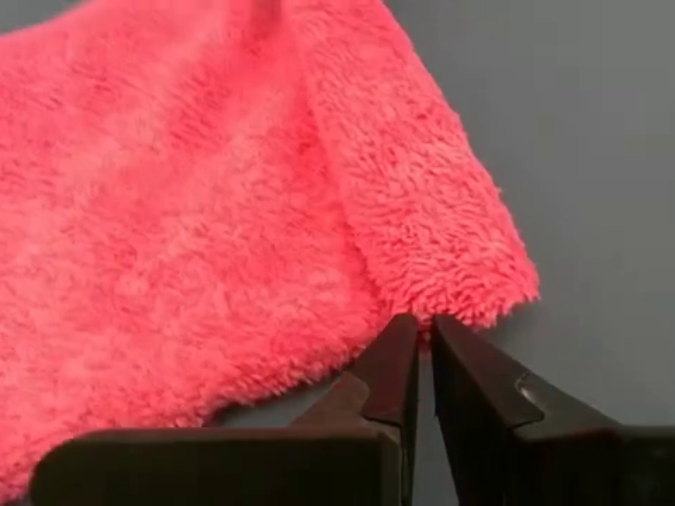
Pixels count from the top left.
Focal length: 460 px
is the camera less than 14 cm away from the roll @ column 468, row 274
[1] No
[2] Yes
2
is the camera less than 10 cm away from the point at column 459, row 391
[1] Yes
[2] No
1
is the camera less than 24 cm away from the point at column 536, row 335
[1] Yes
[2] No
1
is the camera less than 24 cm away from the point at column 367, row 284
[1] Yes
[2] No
1
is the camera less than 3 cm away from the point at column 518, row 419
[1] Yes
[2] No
2
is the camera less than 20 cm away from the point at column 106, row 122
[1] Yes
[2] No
1
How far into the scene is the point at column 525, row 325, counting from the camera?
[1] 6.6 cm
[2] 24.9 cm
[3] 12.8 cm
3
